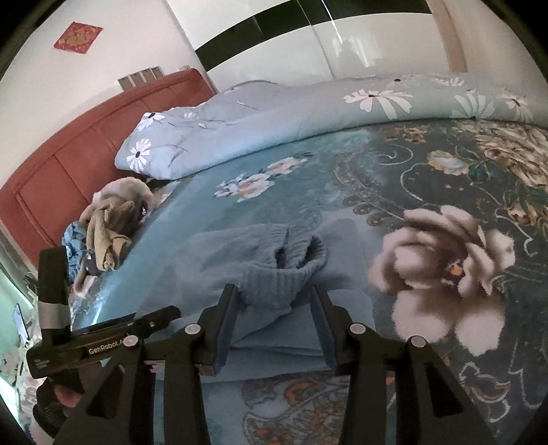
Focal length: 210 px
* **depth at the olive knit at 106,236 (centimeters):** 41.6
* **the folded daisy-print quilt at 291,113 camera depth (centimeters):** 55.9
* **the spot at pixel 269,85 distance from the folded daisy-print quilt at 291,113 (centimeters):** 101.7
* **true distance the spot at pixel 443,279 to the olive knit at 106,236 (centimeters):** 64.6
